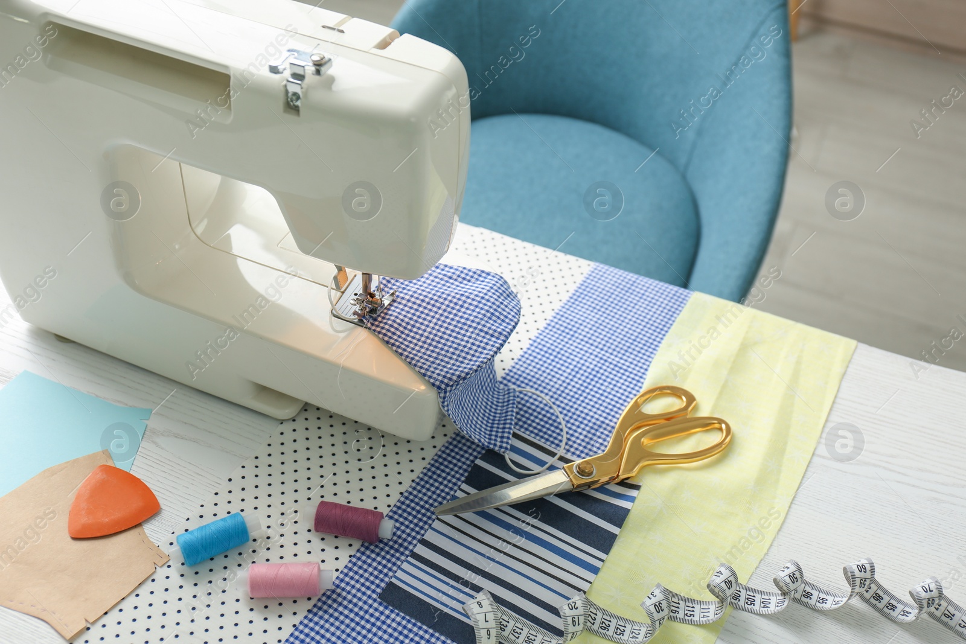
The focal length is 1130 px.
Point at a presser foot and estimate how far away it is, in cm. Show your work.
Pixel: (360, 297)
Edge pixels: (339, 296), (391, 302)
Size in pixels = sqrt((391 - 339)**2 + (302 - 296)**2) = 52 px
Actual size ~ 3.7 cm
Distance = focal length * actual size / size in pixels = 1130 * 3.7 / 52 = 80.4 cm
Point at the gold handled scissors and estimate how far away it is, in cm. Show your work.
Pixel: (613, 458)
Edge pixels: (439, 516), (722, 420)
Size in pixels = sqrt((722 - 439)**2 + (516 - 420)**2) = 299 px
Actual size ~ 21.0 cm
Distance = focal length * actual size / size in pixels = 1130 * 21.0 / 299 = 79.4 cm
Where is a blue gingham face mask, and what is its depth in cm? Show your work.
Pixel: (457, 344)
Edge pixels: (426, 273), (505, 453)
Size in pixels = sqrt((505 - 426)**2 + (453 - 273)**2) = 197 px
Actual size ~ 13.7 cm
Distance = focal length * actual size / size in pixels = 1130 * 13.7 / 197 = 78.6 cm
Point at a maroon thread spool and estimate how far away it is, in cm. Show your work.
Pixel: (349, 521)
Edge pixels: (300, 511), (392, 530)
Size in pixels = sqrt((392 - 300)**2 + (530 - 511)**2) = 94 px
Actual size ~ 6.2 cm
Distance = focal length * actual size / size in pixels = 1130 * 6.2 / 94 = 74.5 cm
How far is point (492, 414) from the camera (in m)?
0.809
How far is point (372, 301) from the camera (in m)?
0.784
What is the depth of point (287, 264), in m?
0.815
